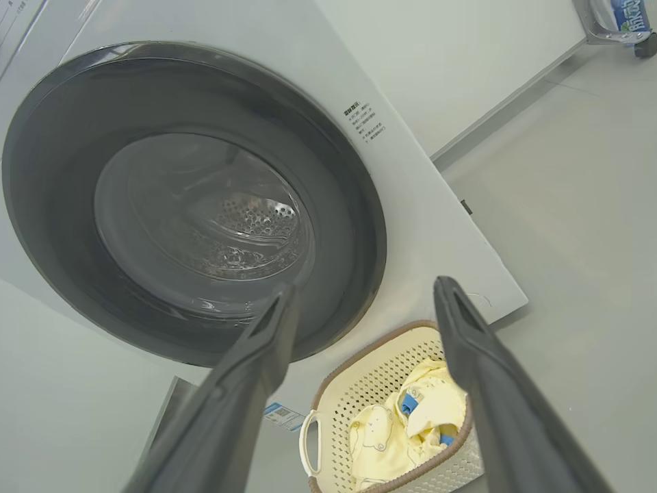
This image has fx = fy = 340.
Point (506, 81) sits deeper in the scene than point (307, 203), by 50 centimeters.
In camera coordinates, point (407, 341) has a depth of 56 centimeters.
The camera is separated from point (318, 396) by 60 centimeters.
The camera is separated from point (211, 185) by 48 centimeters.
